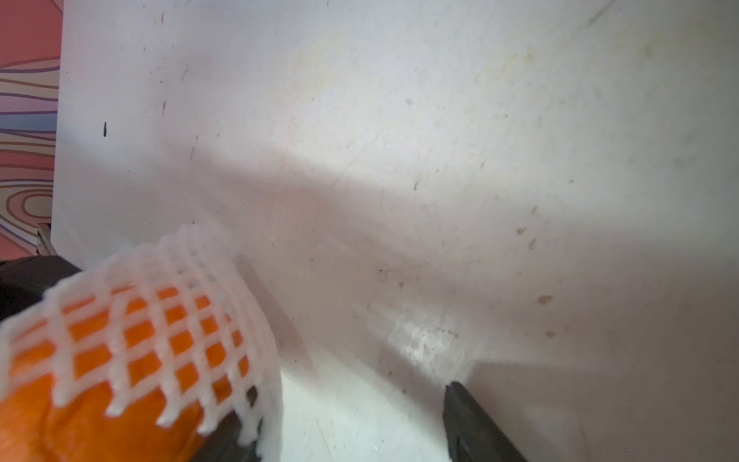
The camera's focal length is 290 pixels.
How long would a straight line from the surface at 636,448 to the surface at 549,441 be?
around 0.8 in
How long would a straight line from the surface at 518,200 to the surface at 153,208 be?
around 10.1 in
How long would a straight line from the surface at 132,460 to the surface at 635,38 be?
around 6.3 in
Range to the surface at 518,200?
around 3.6 in
